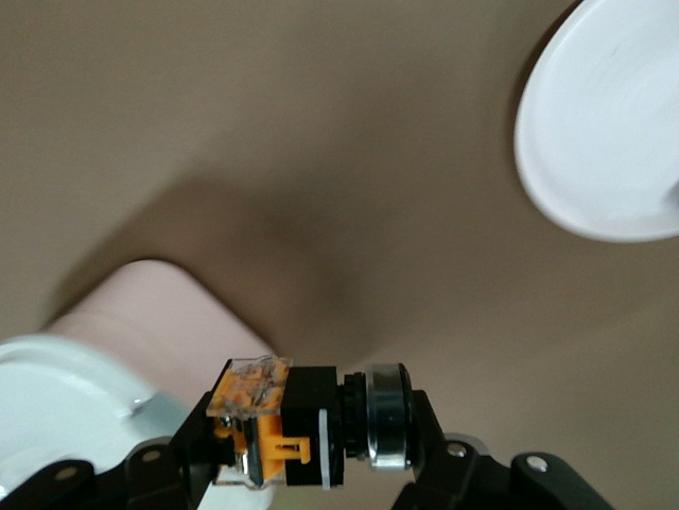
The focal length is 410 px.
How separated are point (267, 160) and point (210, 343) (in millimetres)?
168

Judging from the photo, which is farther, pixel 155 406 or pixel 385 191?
pixel 385 191

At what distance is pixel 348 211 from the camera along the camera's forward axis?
0.341 m

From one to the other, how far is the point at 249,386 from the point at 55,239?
35.4cm

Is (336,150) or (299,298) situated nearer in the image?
(336,150)

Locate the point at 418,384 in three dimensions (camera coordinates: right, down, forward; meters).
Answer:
(0.084, 0.139, 0.447)

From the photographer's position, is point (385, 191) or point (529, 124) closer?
point (529, 124)

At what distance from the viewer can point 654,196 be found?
0.297m

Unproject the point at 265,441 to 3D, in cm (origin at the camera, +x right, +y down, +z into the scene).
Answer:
(-2.5, 6.1, 13.5)

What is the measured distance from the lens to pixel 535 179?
0.963 feet

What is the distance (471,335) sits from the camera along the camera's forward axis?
398mm

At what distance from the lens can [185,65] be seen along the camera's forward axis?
0.291m

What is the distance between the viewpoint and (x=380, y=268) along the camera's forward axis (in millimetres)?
369

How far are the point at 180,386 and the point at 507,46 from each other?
0.324 m

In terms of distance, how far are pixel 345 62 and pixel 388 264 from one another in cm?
16.8

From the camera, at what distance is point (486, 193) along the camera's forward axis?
1.042 ft

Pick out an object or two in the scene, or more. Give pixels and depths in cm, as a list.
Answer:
- orange switch [308, 426]: 13.4 cm

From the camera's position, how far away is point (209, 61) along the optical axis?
0.943 ft
